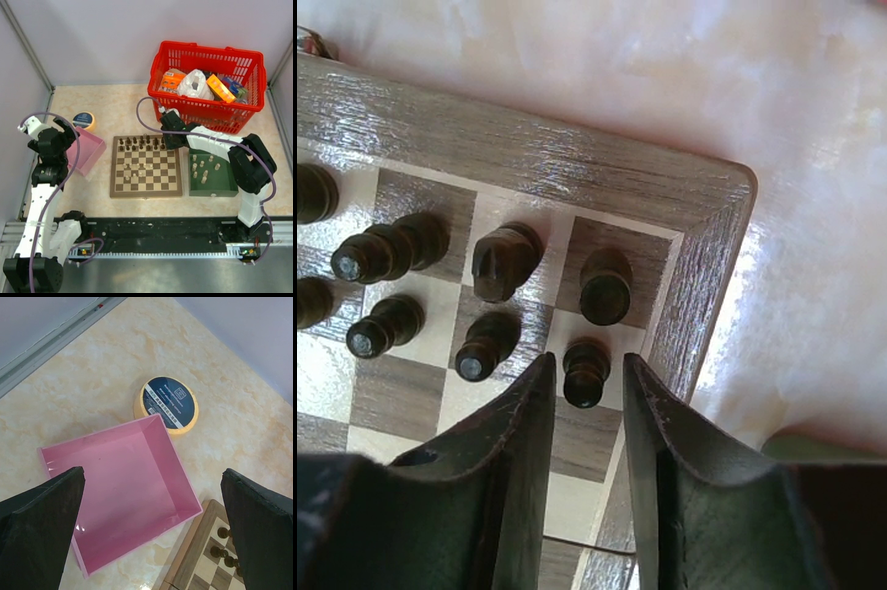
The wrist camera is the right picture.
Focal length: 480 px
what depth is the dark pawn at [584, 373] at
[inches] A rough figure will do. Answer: 6 inches
